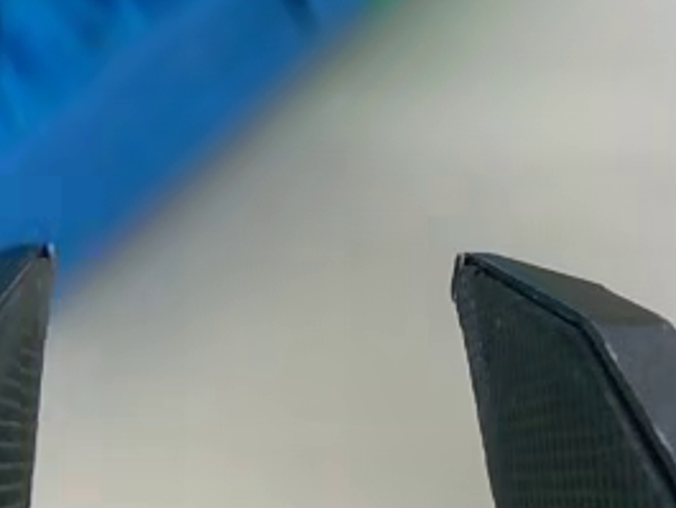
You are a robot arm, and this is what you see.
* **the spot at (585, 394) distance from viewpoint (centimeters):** 7.6
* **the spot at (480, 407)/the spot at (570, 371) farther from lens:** spot at (480, 407)
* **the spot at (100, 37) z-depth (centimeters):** 22.3
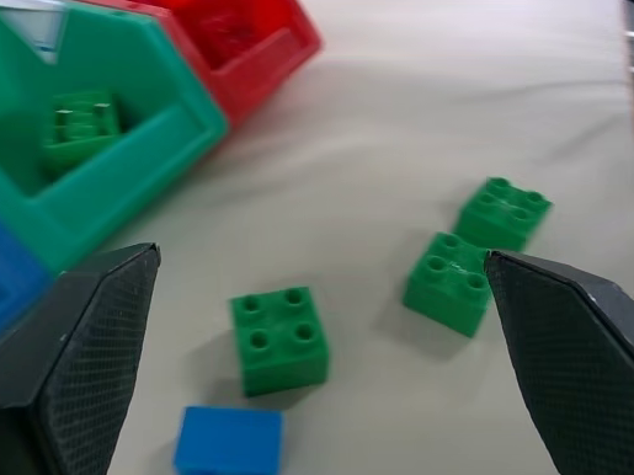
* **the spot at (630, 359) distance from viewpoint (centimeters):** 6.5
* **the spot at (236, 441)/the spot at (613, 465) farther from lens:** spot at (236, 441)
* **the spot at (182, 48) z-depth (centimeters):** 24.7
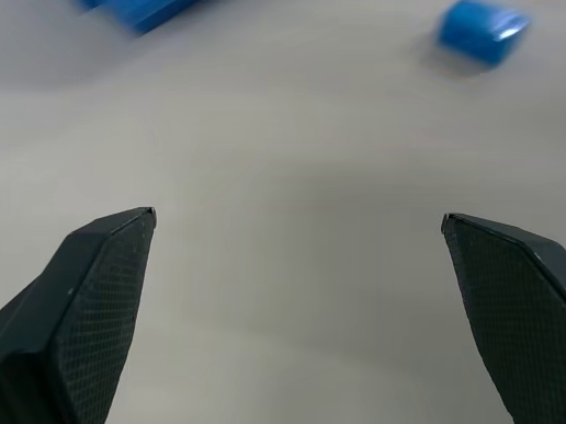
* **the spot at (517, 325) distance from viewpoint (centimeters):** 7.5
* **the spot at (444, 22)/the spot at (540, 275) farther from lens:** spot at (444, 22)
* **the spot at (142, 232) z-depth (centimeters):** 9.2
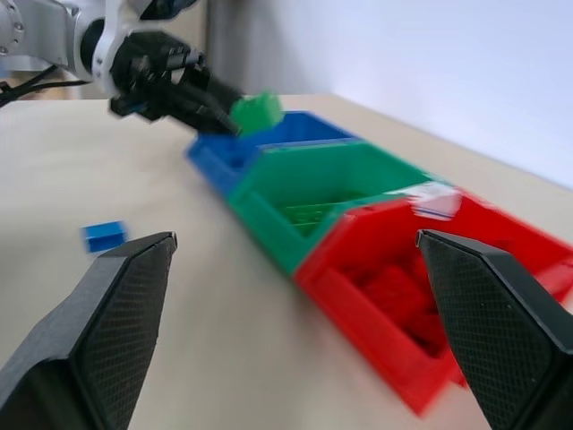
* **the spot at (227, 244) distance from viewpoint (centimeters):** 32.9
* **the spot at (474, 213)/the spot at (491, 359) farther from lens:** spot at (474, 213)
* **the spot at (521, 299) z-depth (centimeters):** 6.4
